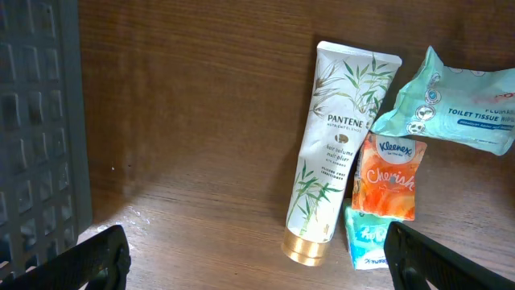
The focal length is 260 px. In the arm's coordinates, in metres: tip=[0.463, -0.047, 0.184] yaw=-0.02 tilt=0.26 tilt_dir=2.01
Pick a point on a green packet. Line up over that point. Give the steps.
Green packet: pixel (455, 103)
Going straight down, the gripper lands at: (278, 138)
Gap right in the picture ≈ 0.143 m
Gap up in the picture ≈ 0.042 m
Picture right, in the arm's axes = (cos(yaw), sin(yaw)) = (cos(-0.02), sin(-0.02)) = (1.000, -0.020)
Picture up, in the arm's axes = (-sin(yaw), cos(yaw)) = (0.020, 1.000)
Move = gap right × picture right + gap up × picture up = 0.143 × (1.000, -0.020) + 0.042 × (0.020, 1.000) = (0.144, 0.039) m
Goal = tip + move = (0.463, -0.047) + (0.144, 0.039) = (0.607, -0.008) m
Distance to move = √(0.144² + 0.039²) = 0.149 m
Lined up already (within 0.02 m)? 0.149 ≥ 0.02, so no
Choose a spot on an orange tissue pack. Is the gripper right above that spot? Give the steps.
Orange tissue pack: pixel (390, 154)
Going straight down, the gripper lands at: (278, 138)
Gap right in the picture ≈ 0.104 m
Gap up in the picture ≈ -0.006 m
Picture right, in the arm's axes = (cos(yaw), sin(yaw)) = (cos(-0.02), sin(-0.02)) = (1.000, -0.020)
Picture up, in the arm's axes = (-sin(yaw), cos(yaw)) = (0.020, 1.000)
Move = gap right × picture right + gap up × picture up = 0.104 × (1.000, -0.020) + (-0.006) × (0.020, 1.000) = (0.104, -0.008) m
Goal = tip + move = (0.463, -0.047) + (0.104, -0.008) = (0.567, -0.055) m
Distance to move = √(0.104² + (-0.008)²) = 0.104 m
Lined up (within 0.02 m)? 0.104 ≥ 0.02, so no
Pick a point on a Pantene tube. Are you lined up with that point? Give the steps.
Pantene tube: pixel (355, 72)
Going straight down, the gripper lands at: (278, 138)
Gap right in the picture ≈ 0.068 m
Gap up in the picture ≈ 0.066 m
Picture right, in the arm's axes = (cos(yaw), sin(yaw)) = (cos(-0.02), sin(-0.02)) = (1.000, -0.020)
Picture up, in the arm's axes = (-sin(yaw), cos(yaw)) = (0.020, 1.000)
Move = gap right × picture right + gap up × picture up = 0.068 × (1.000, -0.020) + 0.066 × (0.020, 1.000) = (0.069, 0.065) m
Goal = tip + move = (0.463, -0.047) + (0.069, 0.065) = (0.532, 0.018) m
Distance to move = √(0.069² + 0.065²) = 0.095 m
Lined up (within 0.02 m)? 0.095 ≥ 0.02, so no
